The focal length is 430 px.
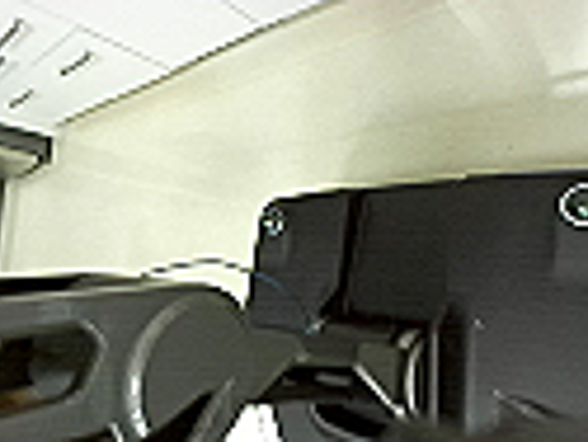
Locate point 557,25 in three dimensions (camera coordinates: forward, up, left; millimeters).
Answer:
(844, 391, -526)

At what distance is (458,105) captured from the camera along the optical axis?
94.5cm

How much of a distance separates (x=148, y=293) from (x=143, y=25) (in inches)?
49.66

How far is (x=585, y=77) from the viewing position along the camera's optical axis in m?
0.80

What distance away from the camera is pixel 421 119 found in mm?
997

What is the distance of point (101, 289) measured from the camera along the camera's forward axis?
10.31 inches

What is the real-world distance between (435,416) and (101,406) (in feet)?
1.53

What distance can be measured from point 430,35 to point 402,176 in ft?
1.13

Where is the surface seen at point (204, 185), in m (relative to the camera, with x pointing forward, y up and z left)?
(1.500, 0.125, 0.314)

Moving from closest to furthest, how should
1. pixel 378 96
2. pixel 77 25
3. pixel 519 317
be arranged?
pixel 519 317, pixel 378 96, pixel 77 25

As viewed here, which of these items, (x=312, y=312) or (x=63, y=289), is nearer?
(x=63, y=289)

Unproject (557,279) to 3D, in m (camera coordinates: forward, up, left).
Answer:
(0.540, -0.075, -0.336)

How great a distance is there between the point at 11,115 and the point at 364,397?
7.923ft

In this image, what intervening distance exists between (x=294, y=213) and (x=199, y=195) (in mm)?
726

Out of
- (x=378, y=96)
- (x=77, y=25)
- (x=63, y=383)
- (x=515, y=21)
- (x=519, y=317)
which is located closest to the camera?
(x=63, y=383)

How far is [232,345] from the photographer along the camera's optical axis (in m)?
0.31

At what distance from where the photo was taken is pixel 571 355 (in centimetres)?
51.6

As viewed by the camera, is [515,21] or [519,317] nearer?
[519,317]

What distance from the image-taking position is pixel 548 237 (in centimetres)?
55.5

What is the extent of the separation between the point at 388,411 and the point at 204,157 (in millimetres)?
1146

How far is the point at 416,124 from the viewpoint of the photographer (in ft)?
3.29

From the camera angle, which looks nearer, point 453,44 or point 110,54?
point 453,44

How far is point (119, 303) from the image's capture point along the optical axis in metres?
0.26
